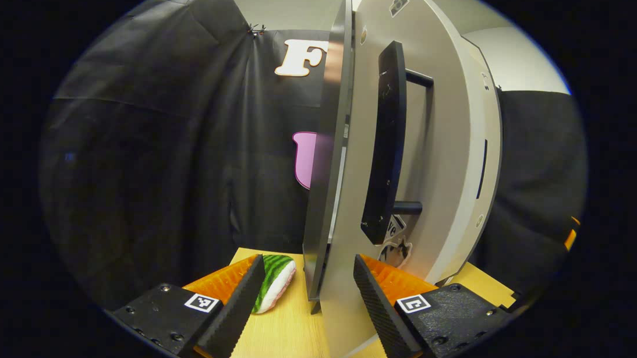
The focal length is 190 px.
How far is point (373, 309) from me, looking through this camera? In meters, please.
0.076 m.
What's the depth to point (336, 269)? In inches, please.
11.1 in.
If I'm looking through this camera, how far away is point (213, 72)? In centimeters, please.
53.5 cm.
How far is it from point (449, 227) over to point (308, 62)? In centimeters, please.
103.2 cm.
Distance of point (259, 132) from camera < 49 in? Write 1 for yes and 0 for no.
1
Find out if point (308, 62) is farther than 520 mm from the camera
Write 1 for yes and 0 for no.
1
